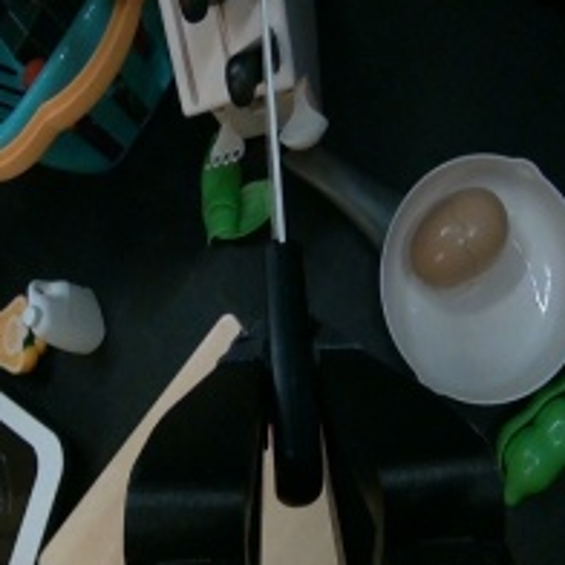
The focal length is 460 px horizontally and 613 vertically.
(1) Report the depth value at the surface at [494, 485].
Solution: Around 3 inches.
(2) What's the depth of the surface at [436, 139] in this frame?
Solution: It's about 12 inches away.
(3) Tell me the distance from the viewpoint to the surface at [546, 122].
Solution: 12 inches from the camera.
(4) Say whether the surface at [113, 419] is located less than 7.3 inches from the camera that shot this. True or false?
Solution: False.
(5) I want to know how far the surface at [436, 208] is from the camera.
Solution: Close to 11 inches.
(6) Tell me if the surface at [217, 64] is farther away than the surface at [451, 108]. True or false?
Solution: False.
